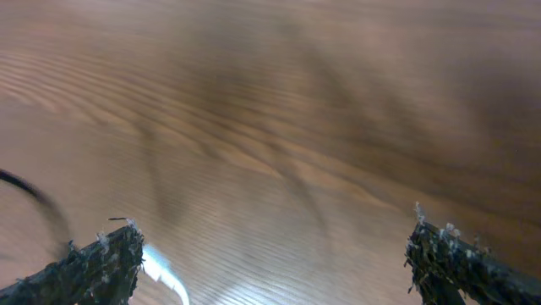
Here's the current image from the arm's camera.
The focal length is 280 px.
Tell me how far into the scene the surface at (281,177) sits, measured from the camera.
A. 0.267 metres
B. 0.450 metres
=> A
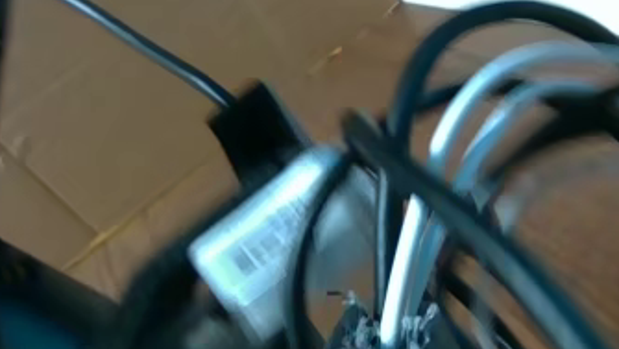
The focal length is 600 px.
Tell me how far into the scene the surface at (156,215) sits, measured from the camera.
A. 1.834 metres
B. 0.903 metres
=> B
